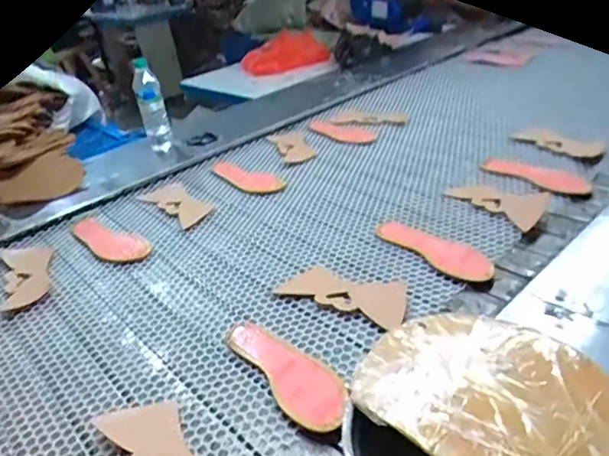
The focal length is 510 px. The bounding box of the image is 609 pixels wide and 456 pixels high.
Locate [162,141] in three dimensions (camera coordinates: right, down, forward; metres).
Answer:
(-0.366, -0.222, 1.316)

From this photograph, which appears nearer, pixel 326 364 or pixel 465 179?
pixel 326 364

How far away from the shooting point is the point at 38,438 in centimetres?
62.1

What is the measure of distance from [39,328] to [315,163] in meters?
0.680

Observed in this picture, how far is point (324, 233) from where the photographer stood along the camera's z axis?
939 mm

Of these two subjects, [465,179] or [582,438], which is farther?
[465,179]

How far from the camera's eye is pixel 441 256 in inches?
33.34

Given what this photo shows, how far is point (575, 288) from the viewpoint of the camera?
678mm

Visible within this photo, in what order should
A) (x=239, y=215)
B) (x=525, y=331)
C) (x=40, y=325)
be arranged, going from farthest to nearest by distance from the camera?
(x=239, y=215)
(x=40, y=325)
(x=525, y=331)

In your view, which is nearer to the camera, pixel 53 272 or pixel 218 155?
pixel 53 272

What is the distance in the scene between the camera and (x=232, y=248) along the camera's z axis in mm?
937

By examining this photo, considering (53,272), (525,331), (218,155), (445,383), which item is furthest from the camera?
(218,155)

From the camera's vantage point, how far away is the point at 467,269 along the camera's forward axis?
0.831 m

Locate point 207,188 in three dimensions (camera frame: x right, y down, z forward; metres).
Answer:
(-0.222, -0.090, 1.169)

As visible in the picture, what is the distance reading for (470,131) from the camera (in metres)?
1.220

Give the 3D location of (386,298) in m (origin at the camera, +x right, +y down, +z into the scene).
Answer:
(0.121, 0.104, 0.749)

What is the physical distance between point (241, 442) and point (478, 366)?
0.910 ft

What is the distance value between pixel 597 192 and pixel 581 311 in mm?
376

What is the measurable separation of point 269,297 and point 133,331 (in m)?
0.211

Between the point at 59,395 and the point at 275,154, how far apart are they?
0.758 meters

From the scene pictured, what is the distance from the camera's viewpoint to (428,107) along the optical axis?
1.506 m

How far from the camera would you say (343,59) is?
2.048 meters

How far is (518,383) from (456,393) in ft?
0.194
